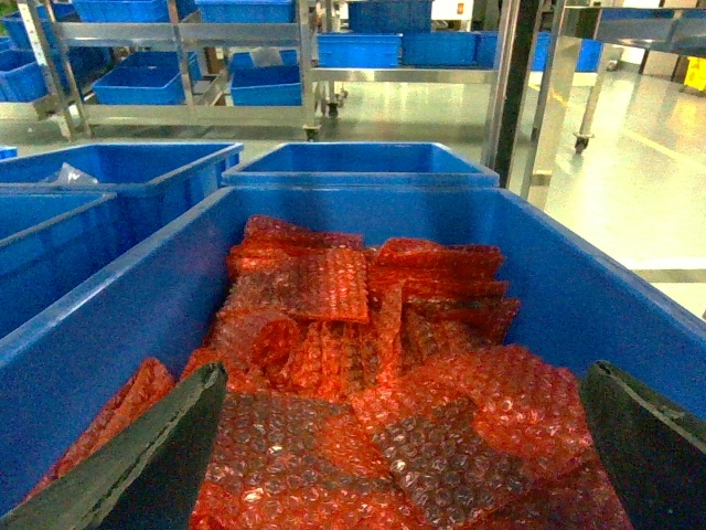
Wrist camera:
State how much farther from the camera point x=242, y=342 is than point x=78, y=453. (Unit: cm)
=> 11.7 cm
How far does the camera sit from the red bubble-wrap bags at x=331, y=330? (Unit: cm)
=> 37.7 cm
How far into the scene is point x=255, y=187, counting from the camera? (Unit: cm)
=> 53.9 cm
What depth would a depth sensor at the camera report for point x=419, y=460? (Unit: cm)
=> 23.6 cm
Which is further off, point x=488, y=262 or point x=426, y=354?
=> point x=488, y=262
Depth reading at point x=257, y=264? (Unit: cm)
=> 47.5 cm
